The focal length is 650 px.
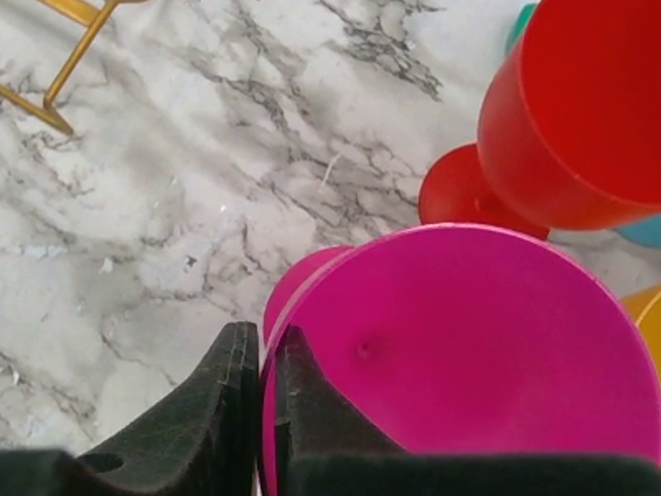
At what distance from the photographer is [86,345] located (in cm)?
34.4

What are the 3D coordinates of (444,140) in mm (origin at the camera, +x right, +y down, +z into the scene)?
(65, -61, 376)

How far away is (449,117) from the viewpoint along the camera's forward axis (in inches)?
14.91

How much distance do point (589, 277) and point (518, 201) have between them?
11.4cm

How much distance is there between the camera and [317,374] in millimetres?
109

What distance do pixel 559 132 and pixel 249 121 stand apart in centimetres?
17.0

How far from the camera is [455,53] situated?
0.387 meters

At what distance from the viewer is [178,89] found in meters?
0.374

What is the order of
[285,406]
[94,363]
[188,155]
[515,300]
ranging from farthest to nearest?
[188,155] → [94,363] → [515,300] → [285,406]

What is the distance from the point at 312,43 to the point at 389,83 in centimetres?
5.2

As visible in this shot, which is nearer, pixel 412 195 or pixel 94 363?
pixel 94 363

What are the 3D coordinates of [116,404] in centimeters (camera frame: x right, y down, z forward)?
(-11.5, 8.4, 33.9)

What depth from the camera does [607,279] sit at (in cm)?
36.5

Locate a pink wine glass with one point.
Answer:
(468, 353)

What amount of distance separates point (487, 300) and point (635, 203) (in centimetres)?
7.0

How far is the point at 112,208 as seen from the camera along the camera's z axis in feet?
1.178

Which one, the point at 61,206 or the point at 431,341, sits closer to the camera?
the point at 431,341

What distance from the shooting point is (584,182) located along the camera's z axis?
198mm
